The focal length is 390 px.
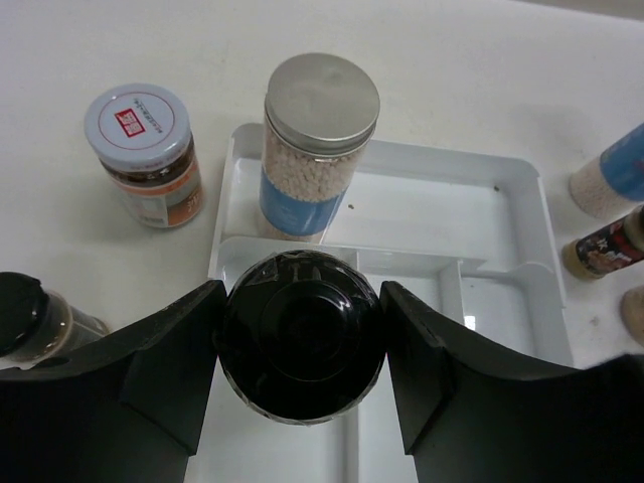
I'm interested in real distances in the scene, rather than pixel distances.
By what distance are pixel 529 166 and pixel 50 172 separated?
410 mm

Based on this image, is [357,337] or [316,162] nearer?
[357,337]

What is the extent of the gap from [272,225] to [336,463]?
0.170 meters

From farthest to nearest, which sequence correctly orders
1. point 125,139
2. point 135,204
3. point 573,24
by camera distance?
point 573,24
point 135,204
point 125,139

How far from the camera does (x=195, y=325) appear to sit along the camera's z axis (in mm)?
114

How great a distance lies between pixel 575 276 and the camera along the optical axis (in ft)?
1.170

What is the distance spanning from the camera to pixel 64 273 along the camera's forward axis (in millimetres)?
290

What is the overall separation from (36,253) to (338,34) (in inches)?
14.45

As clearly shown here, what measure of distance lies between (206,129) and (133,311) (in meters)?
0.175

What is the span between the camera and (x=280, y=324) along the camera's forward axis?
0.115 meters

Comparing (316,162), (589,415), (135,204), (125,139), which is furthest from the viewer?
(135,204)

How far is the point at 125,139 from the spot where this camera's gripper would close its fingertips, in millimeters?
160

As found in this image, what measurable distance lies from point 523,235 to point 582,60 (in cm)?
29.9

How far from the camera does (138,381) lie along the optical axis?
79 millimetres

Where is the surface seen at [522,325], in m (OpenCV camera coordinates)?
(0.174, 0.065, 0.325)

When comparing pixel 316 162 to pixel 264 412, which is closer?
pixel 264 412

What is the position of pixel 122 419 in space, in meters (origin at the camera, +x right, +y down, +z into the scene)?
(-0.036, 0.032, 0.072)

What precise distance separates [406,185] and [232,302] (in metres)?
0.276

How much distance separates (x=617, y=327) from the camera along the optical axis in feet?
1.129

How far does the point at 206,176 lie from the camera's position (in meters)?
0.340

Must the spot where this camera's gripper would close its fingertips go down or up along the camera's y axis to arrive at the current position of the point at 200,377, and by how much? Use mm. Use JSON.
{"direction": "down", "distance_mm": 23}

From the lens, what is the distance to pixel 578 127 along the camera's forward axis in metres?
0.437

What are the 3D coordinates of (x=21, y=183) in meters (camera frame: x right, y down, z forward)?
(-0.236, -0.051, 0.313)

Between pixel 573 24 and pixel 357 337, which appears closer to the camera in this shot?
pixel 357 337

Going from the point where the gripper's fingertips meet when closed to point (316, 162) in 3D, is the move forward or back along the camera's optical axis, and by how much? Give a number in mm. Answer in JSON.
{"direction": "forward", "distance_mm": 54}

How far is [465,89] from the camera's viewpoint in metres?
0.432

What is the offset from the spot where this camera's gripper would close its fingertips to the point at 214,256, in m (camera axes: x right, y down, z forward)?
(-0.063, -0.010, 0.119)
